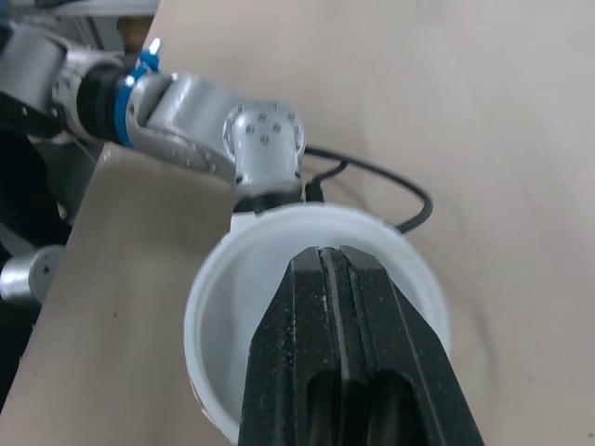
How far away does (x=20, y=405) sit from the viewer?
0.208 m

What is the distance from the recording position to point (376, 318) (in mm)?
62

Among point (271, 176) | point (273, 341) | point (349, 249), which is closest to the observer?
point (273, 341)

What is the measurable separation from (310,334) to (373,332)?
1.0cm

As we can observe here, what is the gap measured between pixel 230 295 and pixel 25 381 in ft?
0.666

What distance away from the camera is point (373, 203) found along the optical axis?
29.3cm

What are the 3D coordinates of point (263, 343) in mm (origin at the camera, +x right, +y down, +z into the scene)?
(-6, 20, 61)

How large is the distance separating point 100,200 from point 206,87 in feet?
0.411

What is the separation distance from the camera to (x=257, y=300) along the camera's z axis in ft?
0.323

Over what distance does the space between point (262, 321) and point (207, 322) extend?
0.035m

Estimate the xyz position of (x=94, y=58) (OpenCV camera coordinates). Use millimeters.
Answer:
(-151, -123, 265)

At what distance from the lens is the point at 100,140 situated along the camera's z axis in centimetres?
27.6

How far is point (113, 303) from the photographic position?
0.796ft

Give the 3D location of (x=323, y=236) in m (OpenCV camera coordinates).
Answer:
(0.007, 0.003, 0.103)

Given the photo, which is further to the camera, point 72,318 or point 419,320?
point 72,318

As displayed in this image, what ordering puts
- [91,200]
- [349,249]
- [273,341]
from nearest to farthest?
[273,341]
[349,249]
[91,200]

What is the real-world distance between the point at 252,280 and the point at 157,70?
231 mm

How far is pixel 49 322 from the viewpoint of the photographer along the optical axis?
0.770 ft

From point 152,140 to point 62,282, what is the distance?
11.7 cm

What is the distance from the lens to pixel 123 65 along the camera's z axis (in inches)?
10.50

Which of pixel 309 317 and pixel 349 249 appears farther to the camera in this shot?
pixel 349 249

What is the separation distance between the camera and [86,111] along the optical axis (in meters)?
0.259
